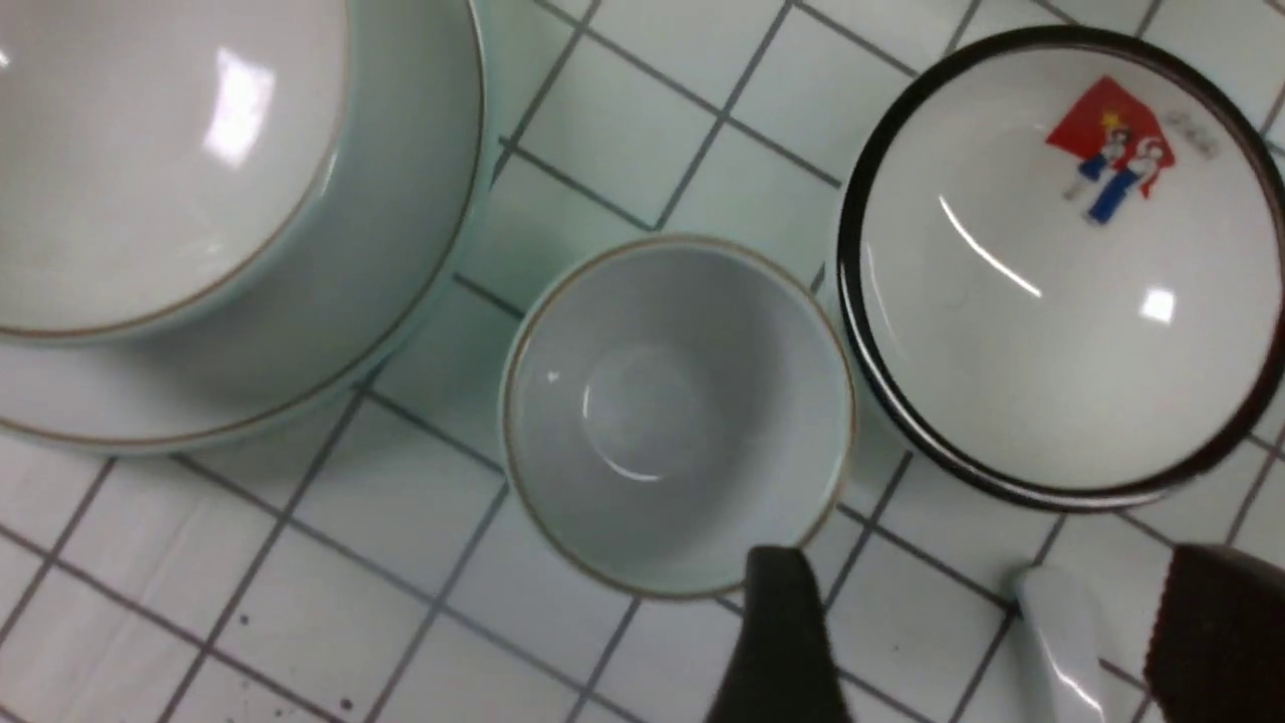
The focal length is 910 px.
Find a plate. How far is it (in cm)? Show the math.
Location: (181, 390)
Edge pixels: (91, 450), (483, 67)
Size in the image = √((483 - 91)² + (450 - 67)²) = 548 px
Real size ≈ 13.9 cm
Distance from the camera = focal length × real size / size in the image = 910 × 13.9 / 548 = 23.1 cm
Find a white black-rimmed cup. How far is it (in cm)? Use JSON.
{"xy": [1055, 279], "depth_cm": 25.4}
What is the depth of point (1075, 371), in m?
0.241
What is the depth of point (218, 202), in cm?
22.1
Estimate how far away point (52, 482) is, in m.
0.245
